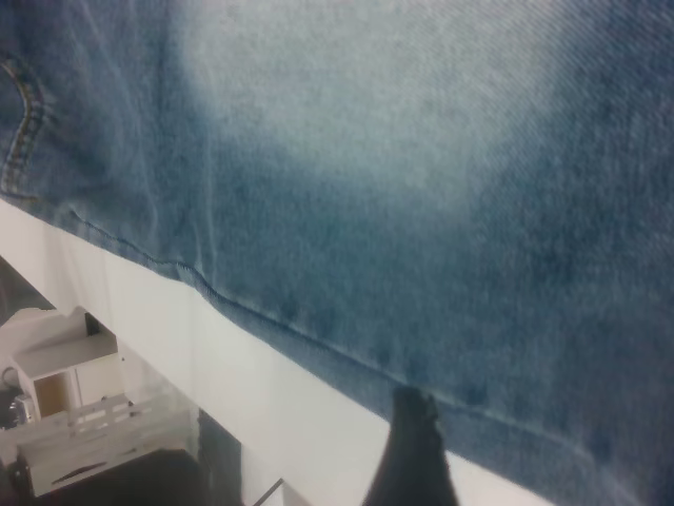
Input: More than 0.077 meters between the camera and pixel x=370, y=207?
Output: Yes.
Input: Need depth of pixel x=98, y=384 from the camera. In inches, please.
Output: 115.6 inches.
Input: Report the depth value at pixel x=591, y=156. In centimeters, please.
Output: 12.9 centimeters.
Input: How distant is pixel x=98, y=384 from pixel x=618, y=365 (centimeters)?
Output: 306.4 centimeters.
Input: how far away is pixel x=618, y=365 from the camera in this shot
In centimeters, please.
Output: 13.6 centimeters.
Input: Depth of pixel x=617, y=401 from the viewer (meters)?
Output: 0.138 meters.
